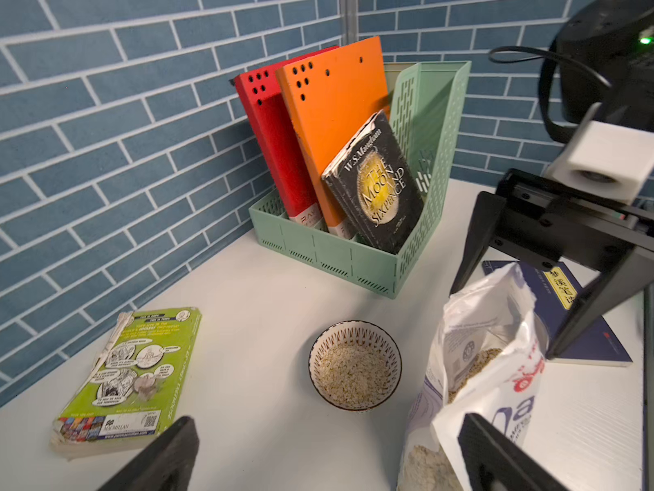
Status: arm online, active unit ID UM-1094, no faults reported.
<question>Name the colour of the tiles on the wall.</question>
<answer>Blue with white grout</answer>
<question>How far back is the spot at (229, 309) relative to the spot at (547, 408), as seen by the camera?</question>
<answer>~16.9 centimeters.</answer>
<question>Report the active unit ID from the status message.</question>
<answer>The active unit ID is UM-1094.</answer>
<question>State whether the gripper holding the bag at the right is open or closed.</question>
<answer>Closed on the bag</answer>
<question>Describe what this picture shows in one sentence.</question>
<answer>A robot gripper holds an open bag over a white surface with a patterned bowl of flakes or grains, some books and a green file holder, in front of a blue tiled wall.</answer>
